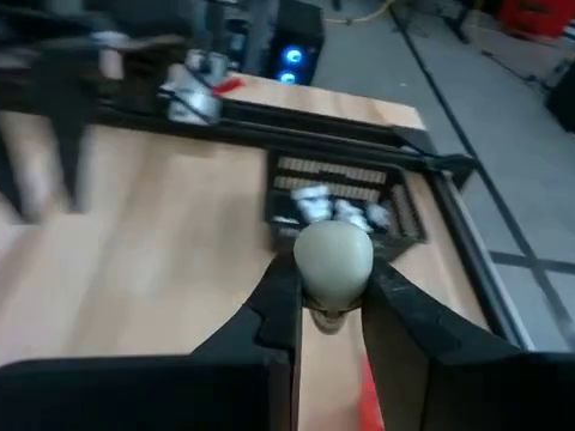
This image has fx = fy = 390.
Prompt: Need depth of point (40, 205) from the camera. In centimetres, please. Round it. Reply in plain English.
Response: From the lens, point (40, 205) is about 36 centimetres away.

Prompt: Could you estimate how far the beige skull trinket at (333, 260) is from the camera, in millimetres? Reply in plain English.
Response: The camera sees the beige skull trinket at (333, 260) at a depth of 96 millimetres.

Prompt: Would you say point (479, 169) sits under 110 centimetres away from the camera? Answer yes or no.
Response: No.

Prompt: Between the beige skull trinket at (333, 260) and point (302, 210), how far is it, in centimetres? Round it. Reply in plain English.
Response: Taking depth into account, point (302, 210) and the beige skull trinket at (333, 260) are 32 centimetres apart.

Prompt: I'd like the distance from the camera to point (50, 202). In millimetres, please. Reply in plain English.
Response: The distance from the camera to point (50, 202) is 368 millimetres.

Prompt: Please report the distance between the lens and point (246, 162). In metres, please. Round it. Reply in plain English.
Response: The estimated depth of point (246, 162) from the camera is 0.47 metres.

